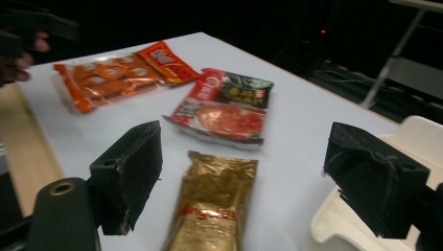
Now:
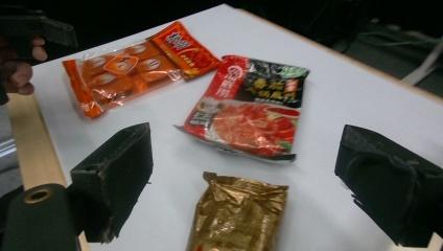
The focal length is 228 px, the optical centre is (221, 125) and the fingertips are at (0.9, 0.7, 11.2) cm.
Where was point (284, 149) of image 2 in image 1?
[254, 135]
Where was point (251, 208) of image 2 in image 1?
[228, 176]
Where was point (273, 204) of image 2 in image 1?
[246, 173]
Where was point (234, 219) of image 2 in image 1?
[215, 184]
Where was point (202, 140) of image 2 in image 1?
[186, 129]
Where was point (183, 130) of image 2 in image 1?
[170, 120]
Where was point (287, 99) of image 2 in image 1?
[256, 103]
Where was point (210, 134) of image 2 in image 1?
[193, 123]
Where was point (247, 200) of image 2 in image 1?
[225, 171]
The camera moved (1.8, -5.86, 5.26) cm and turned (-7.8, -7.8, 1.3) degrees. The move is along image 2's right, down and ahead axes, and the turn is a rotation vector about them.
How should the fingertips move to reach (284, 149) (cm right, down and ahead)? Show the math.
In image 1: (254, 135)
Lens distortion: small
With the camera's turn undone = (254, 135) rotated by (7.8, 7.8, -1.3) degrees = (287, 103)
Disparity in y = 103 - 149 = -46 px
Pixels from centre = 103 - 125 = -22 px
Depth = (focal length · move down - pixels from centre · move ahead) / disparity = (228 · (-5.86) - (-22) · 5.26) / (-46) = (-1336.08 - (-115.72)) / (-46) = -1220.36 / (-46) = 26.5 cm
Right of the camera = (x - centre x) · depth / focal length = (284 - 221) · 26.5 / 228 = 7.3 cm
Down from the camera = (y - centre y) · depth / focal length = (149 - 125) · 26.5 / 228 = 2.8 cm
Offset = (right, down, depth) - fingertips = (7.3, 2.8, 26.5) - (0.9, 0.7, 11.2) = (6.4, 2.1, 15.3) cm
Between the fingers? no
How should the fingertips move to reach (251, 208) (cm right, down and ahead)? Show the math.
In image 1: (228, 176)
Lens distortion: small
With the camera's turn undone = (228, 176) rotated by (7.8, 7.8, -1.3) degrees = (260, 144)
Disparity in y = 144 - 208 = -64 px
Pixels from centre = 144 - 125 = 19 px
Depth = (focal length · move down - pixels from centre · move ahead) / disparity = (228 · (-5.86) - 19 · 5.26) / (-64) = (-1336.08 - 99.94) / (-64) = -1436.02 / (-64) = 22.4 cm
Right of the camera = (x - centre x) · depth / focal length = (251 - 221) · 22.4 / 228 = 2.9 cm
Down from the camera = (y - centre y) · depth / focal length = (208 - 125) · 22.4 / 228 = 8.2 cm
Offset = (right, down, depth) - fingertips = (2.9, 8.2, 22.4) - (0.9, 0.7, 11.2) = (2.0, 7.5, 11.2) cm
Between the fingers? no
